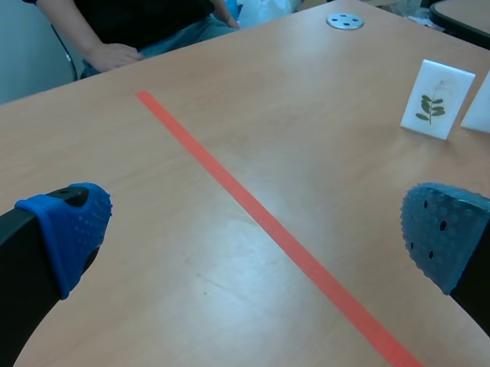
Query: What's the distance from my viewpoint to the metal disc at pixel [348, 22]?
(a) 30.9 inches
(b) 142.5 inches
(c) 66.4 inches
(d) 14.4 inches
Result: a
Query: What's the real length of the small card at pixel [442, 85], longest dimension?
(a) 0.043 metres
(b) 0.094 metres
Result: b
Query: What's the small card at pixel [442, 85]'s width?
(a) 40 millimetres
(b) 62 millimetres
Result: b
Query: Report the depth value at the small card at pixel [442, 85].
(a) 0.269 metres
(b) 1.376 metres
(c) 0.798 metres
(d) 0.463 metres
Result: d
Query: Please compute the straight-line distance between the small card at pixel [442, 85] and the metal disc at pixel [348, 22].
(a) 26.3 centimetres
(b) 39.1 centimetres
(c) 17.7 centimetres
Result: b
